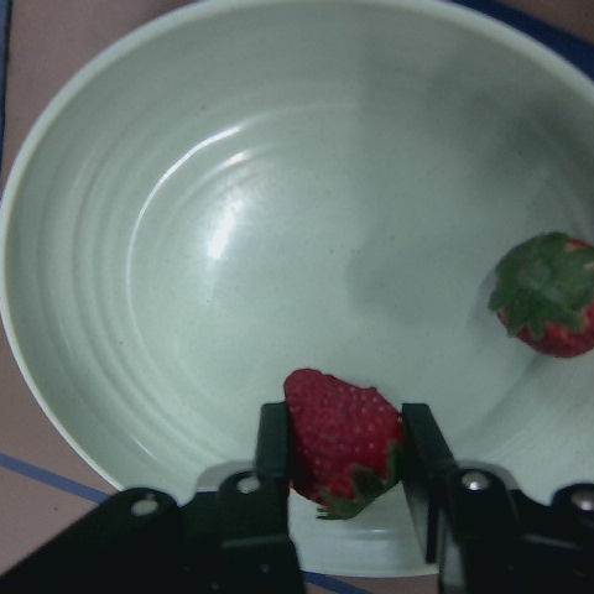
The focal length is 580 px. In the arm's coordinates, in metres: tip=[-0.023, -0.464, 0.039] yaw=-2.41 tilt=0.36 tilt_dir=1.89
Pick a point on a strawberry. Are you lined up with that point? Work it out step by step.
Strawberry: at (347, 427)
Going straight down, the gripper lands at: (347, 436)
Gap right in the image: about 0.001 m
Gap up in the image: about 0.016 m
Image right, in the arm's axes = (cos(yaw), sin(yaw)) = (cos(-2.41), sin(-2.41)) = (-0.744, -0.668)
Image up, in the arm's axes = (-sin(yaw), cos(yaw)) = (0.668, -0.744)
Move = gap right * image right + gap up * image up = 0.001 * (-0.744, -0.668) + 0.016 * (0.668, -0.744) = (0.010, -0.013) m
Goal = tip + move = (-0.023, -0.464) + (0.010, -0.013) = (-0.013, -0.477) m
Length of the move = sqrt(0.010^2 + (-0.013)^2) = 0.016 m
Lined up (within 0.02 m)? 0.016 < 0.02, so yes
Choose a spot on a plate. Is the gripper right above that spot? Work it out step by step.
Plate: at (269, 188)
Going straight down, the gripper lands at: (347, 436)
Gap right in the image: about -0.026 m
Gap up in the image: about 0.057 m
Image right, in the arm's axes = (cos(yaw), sin(yaw)) = (cos(-2.41), sin(-2.41)) = (-0.744, -0.668)
Image up, in the arm's axes = (-sin(yaw), cos(yaw)) = (0.668, -0.744)
Move = gap right * image right + gap up * image up = -0.026 * (-0.744, -0.668) + 0.057 * (0.668, -0.744) = (0.057, -0.025) m
Goal = tip + move = (-0.023, -0.464) + (0.057, -0.025) = (0.034, -0.489) m
Length of the move = sqrt(0.057^2 + (-0.025)^2) = 0.062 m
Lined up (within 0.02 m)? 0.062 >= 0.02, so no
